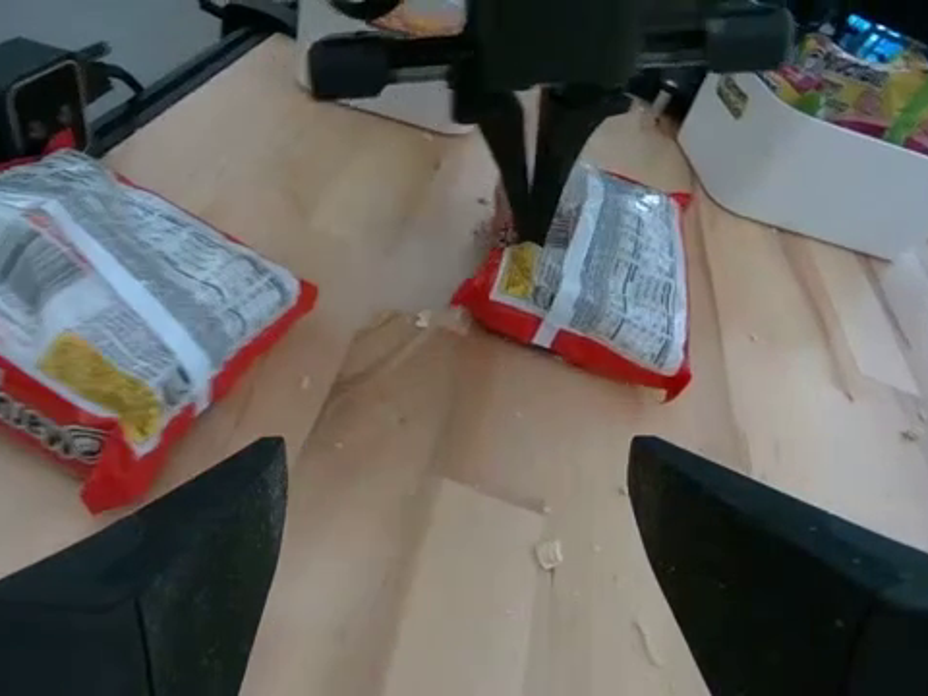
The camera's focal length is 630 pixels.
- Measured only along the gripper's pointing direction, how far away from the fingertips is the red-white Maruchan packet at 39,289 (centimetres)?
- Approximately 8.4 centimetres
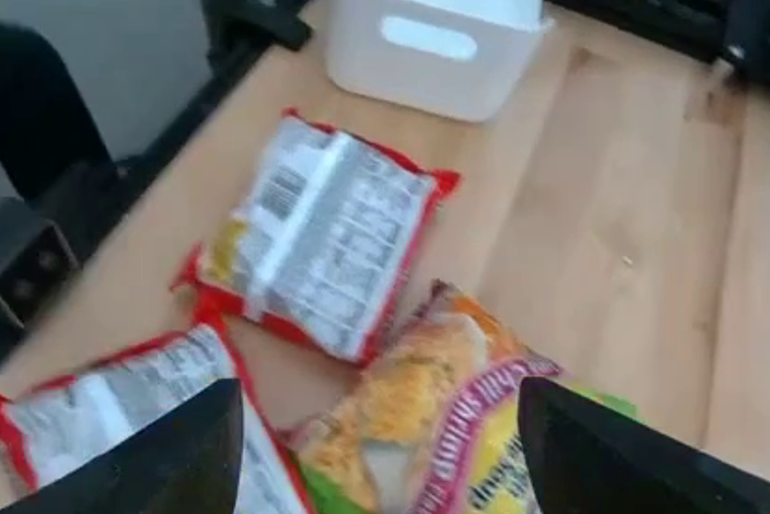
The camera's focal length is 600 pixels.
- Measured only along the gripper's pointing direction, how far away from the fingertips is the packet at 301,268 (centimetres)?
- Approximately 18.5 centimetres
